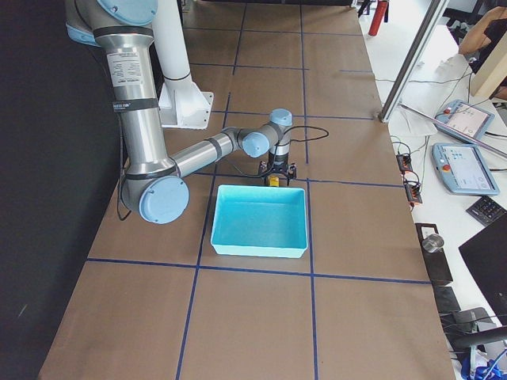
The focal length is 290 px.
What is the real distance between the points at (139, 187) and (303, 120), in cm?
99.6
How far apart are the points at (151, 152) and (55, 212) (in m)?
0.580
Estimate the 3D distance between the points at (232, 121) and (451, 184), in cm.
105.1
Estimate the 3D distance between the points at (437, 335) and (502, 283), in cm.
24.2
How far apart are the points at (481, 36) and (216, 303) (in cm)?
223.6
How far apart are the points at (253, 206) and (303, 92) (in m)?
0.768
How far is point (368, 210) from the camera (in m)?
1.152
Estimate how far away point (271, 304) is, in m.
0.954
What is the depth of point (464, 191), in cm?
130.4
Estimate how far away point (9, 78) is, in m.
0.735
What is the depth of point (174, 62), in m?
1.209
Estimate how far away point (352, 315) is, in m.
0.933
